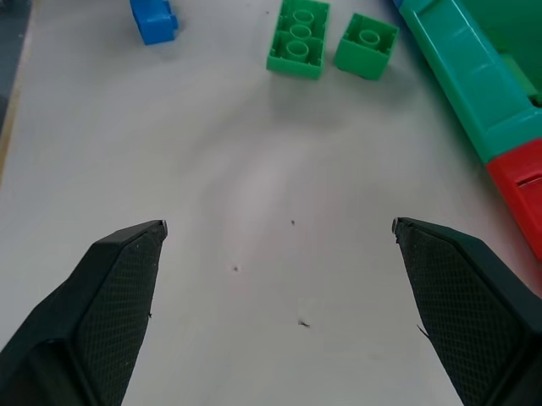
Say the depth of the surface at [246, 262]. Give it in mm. 149
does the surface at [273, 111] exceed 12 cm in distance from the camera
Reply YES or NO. YES
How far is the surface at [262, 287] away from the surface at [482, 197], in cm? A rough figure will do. 13
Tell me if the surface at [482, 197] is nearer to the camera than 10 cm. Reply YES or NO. NO
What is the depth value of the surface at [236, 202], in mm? 162
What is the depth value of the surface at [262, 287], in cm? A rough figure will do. 14
